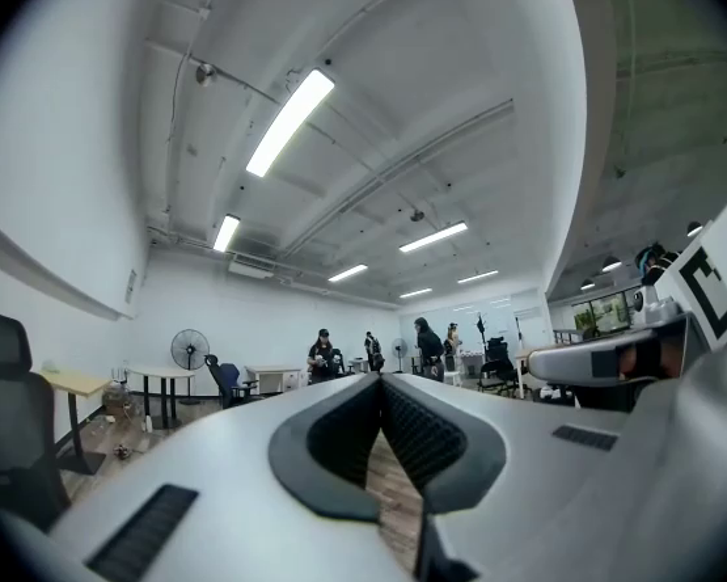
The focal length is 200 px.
In camera coordinates, the point at <514, 125> has a depth of 152 cm.
Out of the point at <347, 178> and the point at <444, 330>, closest to the camera is the point at <347, 178>.
In the real scene, the point at <514, 125> and the point at <421, 244> are separated by 214 cm, point to point.
The photo places the point at <214, 340> at a depth of 353 cm.
The photo places the point at <241, 178> at a depth of 226 cm.
Going straight from the point at <291, 235> to the point at <214, 340> covers 268 cm.
